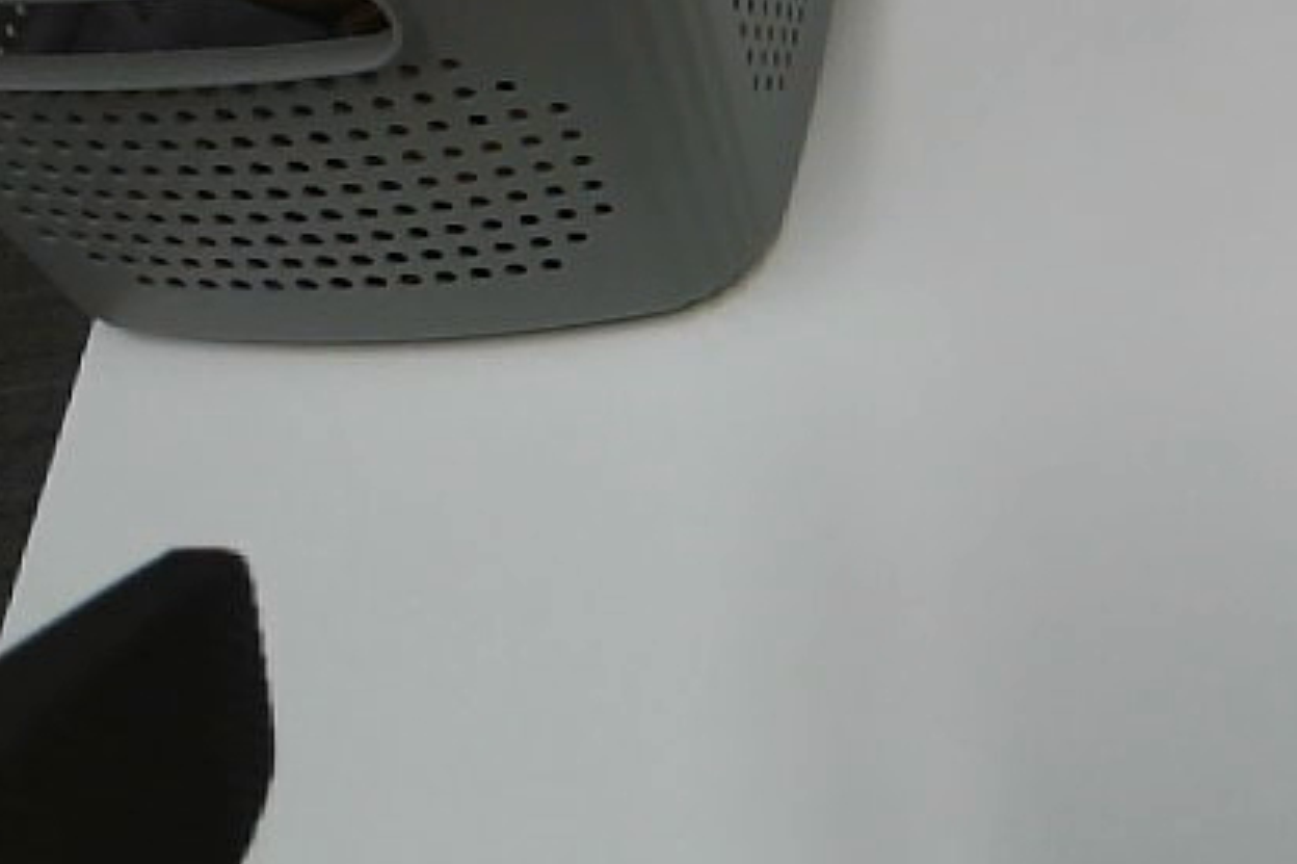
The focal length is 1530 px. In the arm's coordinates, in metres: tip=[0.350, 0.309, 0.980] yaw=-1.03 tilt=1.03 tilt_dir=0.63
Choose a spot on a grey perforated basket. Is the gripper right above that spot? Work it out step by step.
Grey perforated basket: at (475, 95)
Where the gripper would land: below the image
Gap right in the image ~ -0.115 m
Gap up in the image ~ 0.213 m
Image right, in the arm's axes = (cos(yaw), sin(yaw)) = (cos(-1.03), sin(-1.03)) = (0.515, -0.857)
Image up, in the arm's axes = (-sin(yaw), cos(yaw)) = (0.857, 0.515)
Move = gap right * image right + gap up * image up = -0.115 * (0.515, -0.857) + 0.213 * (0.857, 0.515) = (0.123, 0.208) m
Target = tip + move = (0.350, 0.309) + (0.123, 0.208) = (0.473, 0.517) m
Length of the move = sqrt(0.123**2 + 0.208**2) = 0.242 m
Lined up (within 0.02 m)? 0.242 >= 0.02, so no
